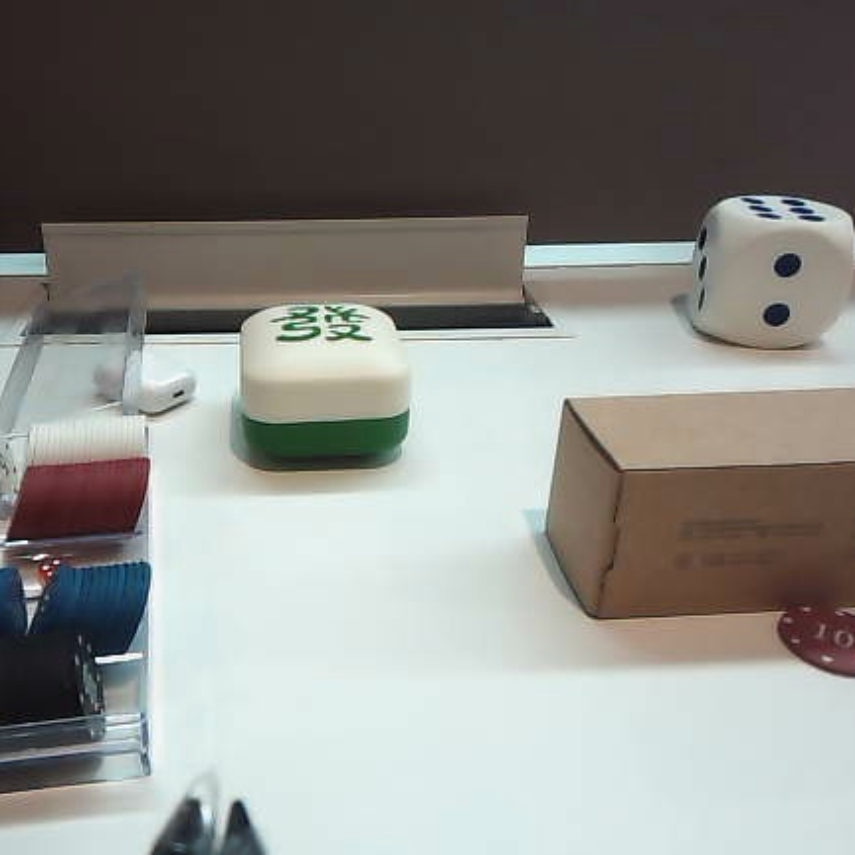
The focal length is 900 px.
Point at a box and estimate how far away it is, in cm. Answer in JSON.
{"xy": [713, 503], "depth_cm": 33.3}
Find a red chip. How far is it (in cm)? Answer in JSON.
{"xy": [838, 642], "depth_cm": 34.0}
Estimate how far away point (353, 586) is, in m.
0.376
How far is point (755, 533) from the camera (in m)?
0.341
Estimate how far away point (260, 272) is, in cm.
69.5
